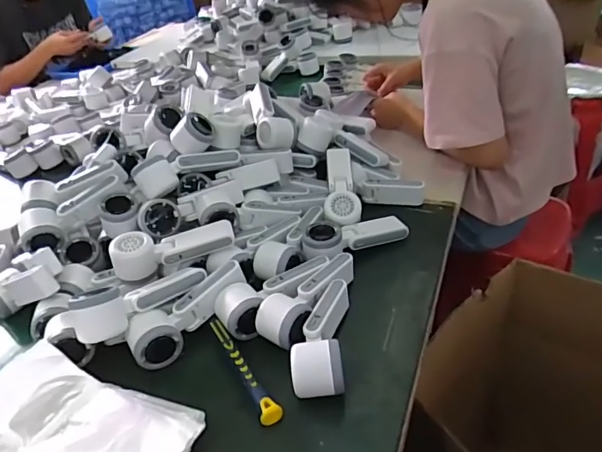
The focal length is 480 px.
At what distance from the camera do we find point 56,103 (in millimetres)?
1396

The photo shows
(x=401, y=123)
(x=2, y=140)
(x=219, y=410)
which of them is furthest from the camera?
(x=2, y=140)

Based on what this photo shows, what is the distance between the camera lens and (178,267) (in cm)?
67.4

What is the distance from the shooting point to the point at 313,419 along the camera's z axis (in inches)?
20.14

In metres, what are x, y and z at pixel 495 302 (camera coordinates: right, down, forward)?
(0.405, 0.158, 1.004)

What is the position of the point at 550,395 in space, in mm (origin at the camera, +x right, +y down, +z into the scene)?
(539, 366, 1038)

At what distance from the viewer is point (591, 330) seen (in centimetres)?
86.5

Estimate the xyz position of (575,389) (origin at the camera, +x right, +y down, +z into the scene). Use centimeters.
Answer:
(56.0, 33.3, 98.0)

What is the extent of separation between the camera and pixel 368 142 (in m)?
0.91

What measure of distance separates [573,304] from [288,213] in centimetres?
54.1

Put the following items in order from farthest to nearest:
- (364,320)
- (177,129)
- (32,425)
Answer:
(177,129)
(364,320)
(32,425)

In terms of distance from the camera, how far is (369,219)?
75.5cm

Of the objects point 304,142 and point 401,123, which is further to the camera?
point 401,123

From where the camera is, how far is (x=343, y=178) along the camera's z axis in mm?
778

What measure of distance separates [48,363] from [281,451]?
267 millimetres

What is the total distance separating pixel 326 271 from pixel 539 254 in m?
0.66

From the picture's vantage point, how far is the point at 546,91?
824 mm

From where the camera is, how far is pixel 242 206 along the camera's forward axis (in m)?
0.73

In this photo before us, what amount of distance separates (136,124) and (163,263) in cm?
32.7

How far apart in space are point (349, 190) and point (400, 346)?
0.28m

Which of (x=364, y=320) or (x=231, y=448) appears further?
(x=364, y=320)

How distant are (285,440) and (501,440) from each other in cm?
88.3

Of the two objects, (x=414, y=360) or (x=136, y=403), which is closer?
(x=136, y=403)
